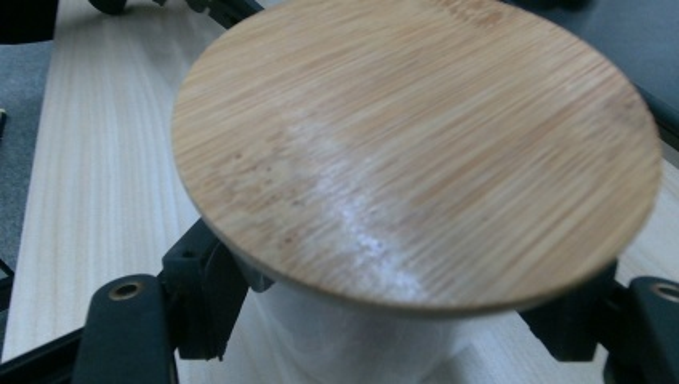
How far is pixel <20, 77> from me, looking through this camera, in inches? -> Depth: 51.7 in.
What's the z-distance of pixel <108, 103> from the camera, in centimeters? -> 19.3 cm, roughly.
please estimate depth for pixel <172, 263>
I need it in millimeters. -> Roughly 66 mm from the viewpoint.
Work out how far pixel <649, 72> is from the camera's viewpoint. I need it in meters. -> Roughly 0.186 m from the viewpoint.
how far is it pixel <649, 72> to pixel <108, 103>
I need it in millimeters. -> 297 mm or so.
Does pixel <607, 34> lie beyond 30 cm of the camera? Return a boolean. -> False
